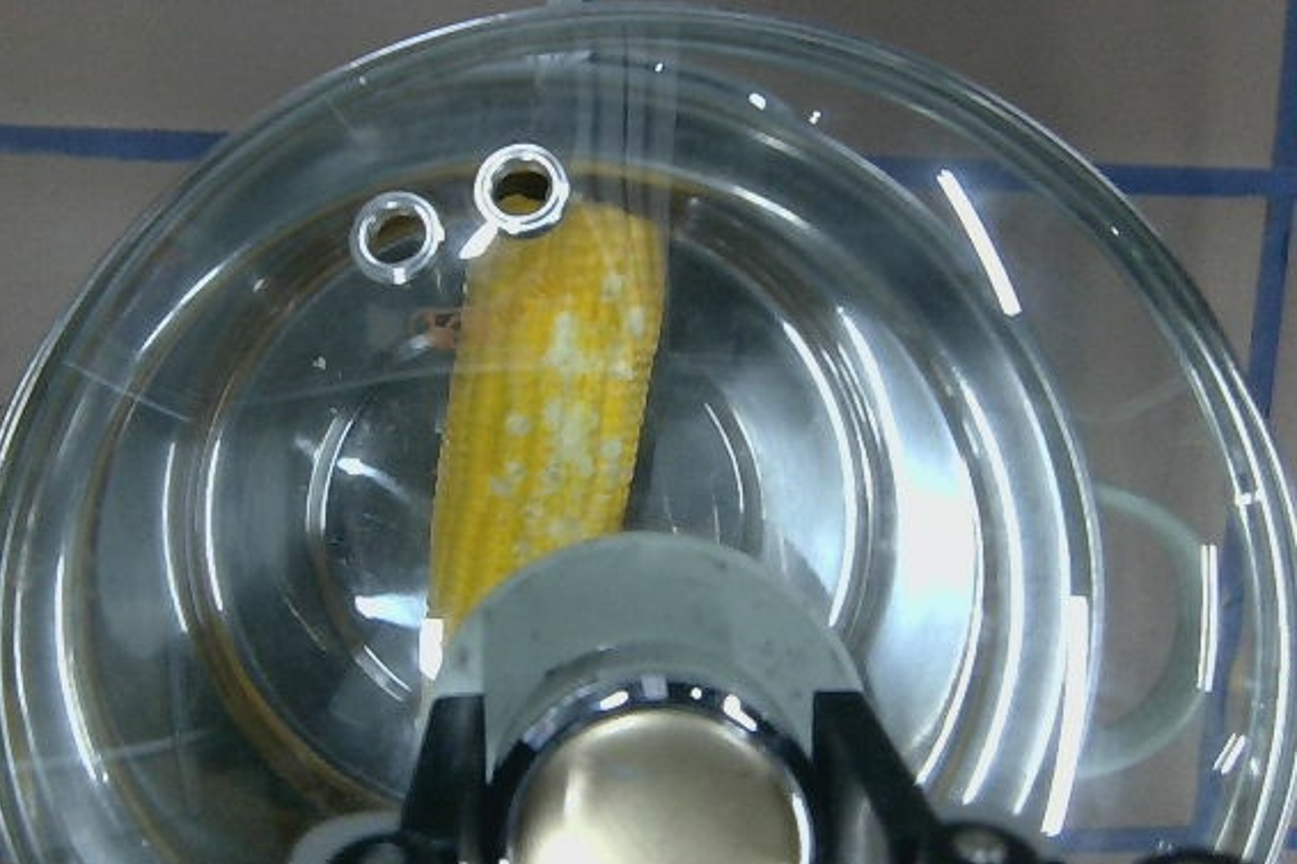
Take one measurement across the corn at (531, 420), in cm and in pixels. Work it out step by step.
Physical size ~ 4.9 cm
Edges: (448, 407), (640, 438)
Apparent size = sqrt((640 - 448)**2 + (438 - 407)**2) = 194 px
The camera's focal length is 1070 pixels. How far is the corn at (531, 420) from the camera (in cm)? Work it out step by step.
Distance from the camera = focal length * physical size / apparent size = 1070 * 4.9 / 194 = 27.0 cm
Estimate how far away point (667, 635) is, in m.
0.16
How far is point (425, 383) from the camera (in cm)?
27.5
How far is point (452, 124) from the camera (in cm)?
21.8
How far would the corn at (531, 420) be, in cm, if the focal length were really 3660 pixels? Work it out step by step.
Distance from the camera = focal length * physical size / apparent size = 3660 * 4.9 / 194 = 92.4 cm
